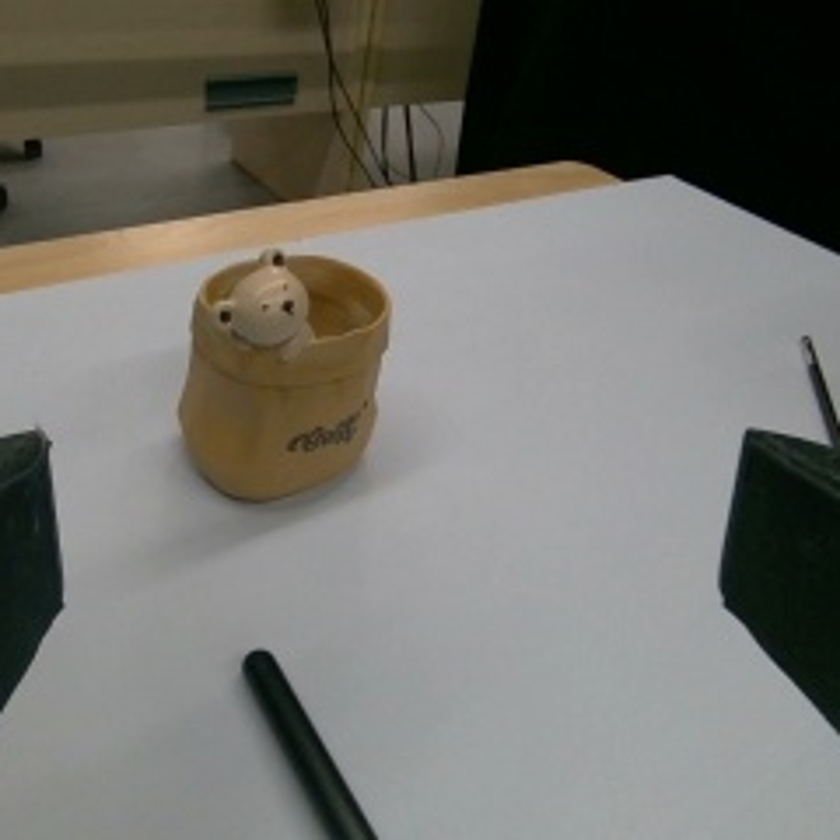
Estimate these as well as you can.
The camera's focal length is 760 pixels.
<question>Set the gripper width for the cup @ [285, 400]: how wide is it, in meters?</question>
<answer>Maybe 0.075 m.</answer>
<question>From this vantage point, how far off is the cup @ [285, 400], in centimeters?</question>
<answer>About 28.7 cm.</answer>
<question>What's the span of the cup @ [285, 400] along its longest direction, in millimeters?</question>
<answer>Approximately 105 mm.</answer>
